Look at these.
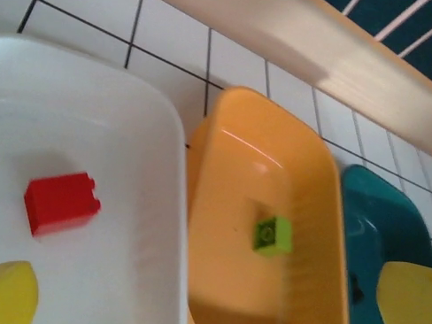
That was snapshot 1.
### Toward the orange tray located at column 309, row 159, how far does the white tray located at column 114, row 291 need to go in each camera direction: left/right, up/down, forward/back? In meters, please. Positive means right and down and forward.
0.19, -0.09, 0.14

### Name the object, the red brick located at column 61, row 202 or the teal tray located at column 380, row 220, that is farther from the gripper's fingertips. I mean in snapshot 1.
teal tray

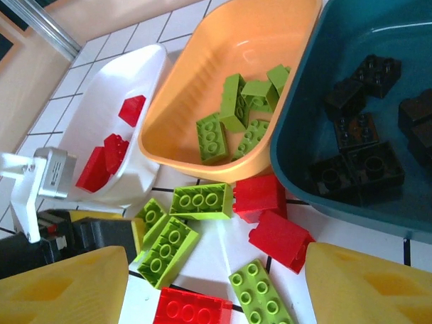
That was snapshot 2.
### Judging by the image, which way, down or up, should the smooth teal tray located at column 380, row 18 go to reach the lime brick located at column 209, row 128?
down

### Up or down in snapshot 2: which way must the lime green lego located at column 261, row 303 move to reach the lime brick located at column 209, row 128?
up

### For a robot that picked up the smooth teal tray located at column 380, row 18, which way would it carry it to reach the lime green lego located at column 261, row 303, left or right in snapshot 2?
left

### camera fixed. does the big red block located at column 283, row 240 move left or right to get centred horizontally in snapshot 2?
left

